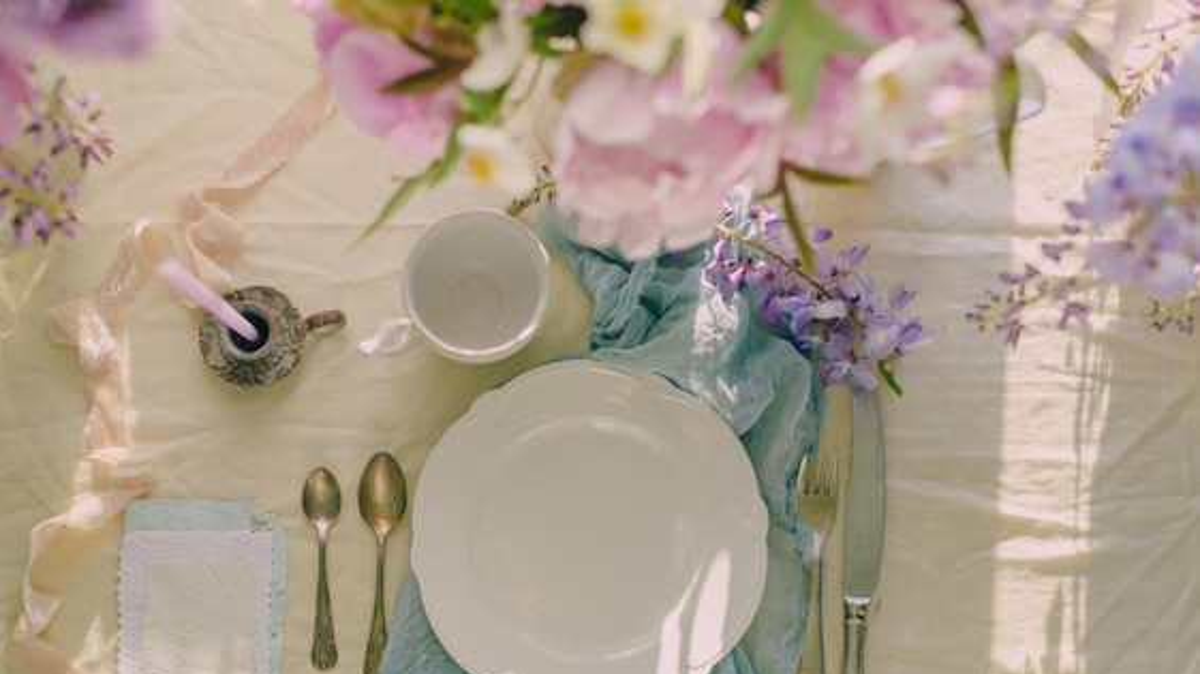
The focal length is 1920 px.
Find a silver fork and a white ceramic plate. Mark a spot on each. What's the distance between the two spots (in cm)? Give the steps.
Silver fork: pixel (813, 625), depth ≈ 120.8 cm
White ceramic plate: pixel (587, 540), depth ≈ 121.8 cm
Gap across the image ≈ 15.2 cm
Depth gap = 121.8 - 120.8 = 1.0 cm
Straight-line distance = √(gap across the image² + depth gap²) = √(15.2² + 1.0²) = 15.2 cm
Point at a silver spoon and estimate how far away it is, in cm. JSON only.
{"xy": [381, 523], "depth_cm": 121.3}
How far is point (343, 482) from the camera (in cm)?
122.4
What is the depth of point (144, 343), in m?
1.238
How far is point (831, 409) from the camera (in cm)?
122.1
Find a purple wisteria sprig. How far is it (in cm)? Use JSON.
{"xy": [813, 294], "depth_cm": 117.5}
